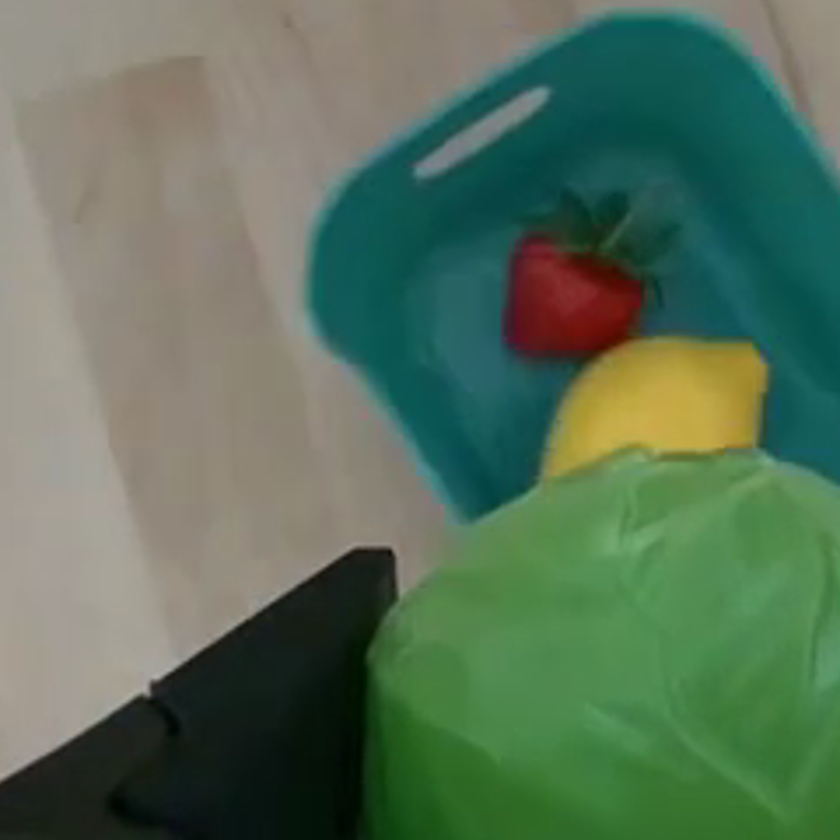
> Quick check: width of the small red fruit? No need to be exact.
3cm.
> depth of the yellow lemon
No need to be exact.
24cm.
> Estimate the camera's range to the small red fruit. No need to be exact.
25cm.
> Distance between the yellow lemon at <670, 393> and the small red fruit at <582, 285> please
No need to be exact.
3cm.
